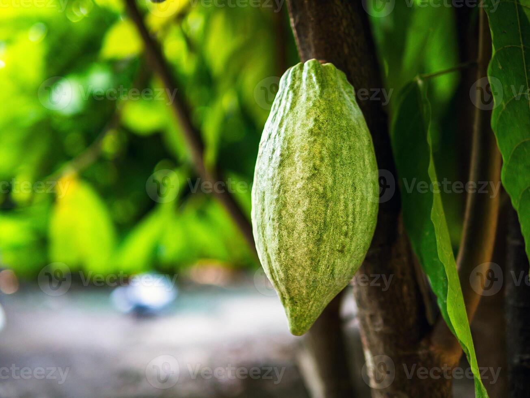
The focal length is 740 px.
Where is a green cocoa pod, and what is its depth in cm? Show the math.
Pixel: (313, 191)
Opposite edges: (302, 333), (319, 63)
Span in pixels = √((319 - 302)² + (333 - 63)²) = 271 px
True span ≈ 17.0 cm
Depth = focal length · true span / span in pixels = 740 · 17.0 / 271 = 46.4 cm
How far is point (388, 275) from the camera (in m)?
0.531
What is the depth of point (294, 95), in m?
0.480
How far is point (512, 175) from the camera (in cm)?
46.8
